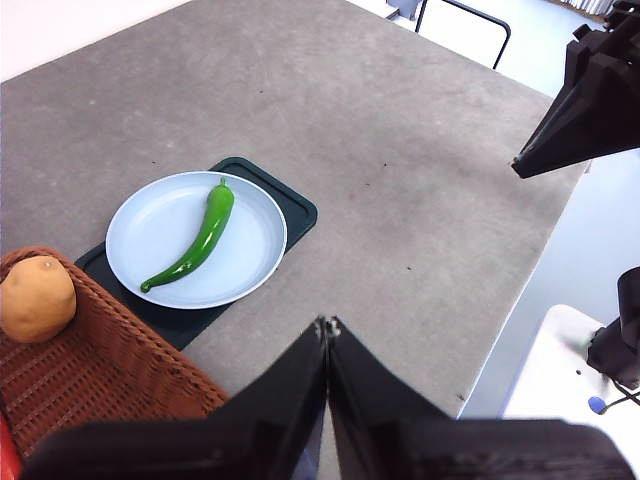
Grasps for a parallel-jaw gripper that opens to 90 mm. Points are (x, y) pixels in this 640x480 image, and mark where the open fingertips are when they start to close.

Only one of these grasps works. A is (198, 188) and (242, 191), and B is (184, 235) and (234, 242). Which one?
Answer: B

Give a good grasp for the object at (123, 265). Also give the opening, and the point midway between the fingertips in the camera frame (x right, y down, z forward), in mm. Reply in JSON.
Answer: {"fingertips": [[185, 224], [230, 255]], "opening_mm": 72, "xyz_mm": [-144, -1, 546]}

